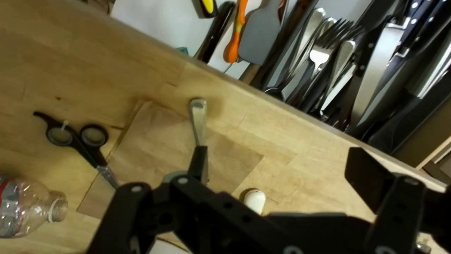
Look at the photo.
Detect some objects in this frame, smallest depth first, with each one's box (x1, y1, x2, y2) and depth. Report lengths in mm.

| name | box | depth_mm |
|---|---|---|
| black scissors | [33, 111, 119, 189] | 294 |
| clear plastic bottle | [0, 175, 68, 238] | 294 |
| gray spatula | [238, 0, 281, 65] | 423 |
| orange handled utensil | [224, 0, 248, 73] | 442 |

